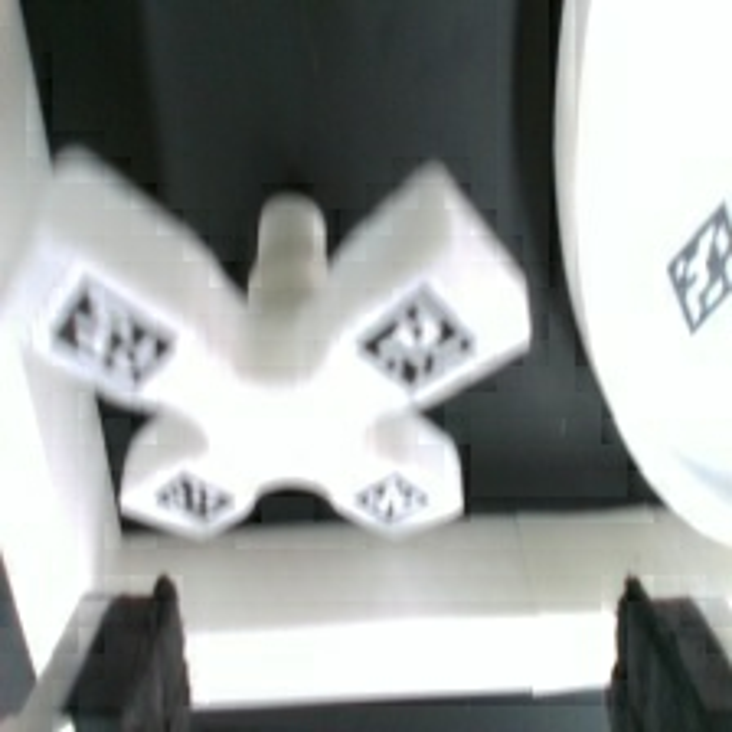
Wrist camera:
Question: How far are the point at (612, 508) and the point at (580, 129) from each other, in millimetres?
Answer: 98 mm

Question: What depth would a depth sensor at the camera report for the point at (596, 106), in millimetres?
Answer: 134 mm

Question: Distance from camera: which is greater, the point at (374, 106) or the point at (557, 439)?
Answer: the point at (557, 439)

Question: Report the depth value at the point at (612, 508). Use millimetres.
Answer: 197 mm

Question: Estimate the camera's range to the point at (390, 498). Use millimetres.
Answer: 166 mm

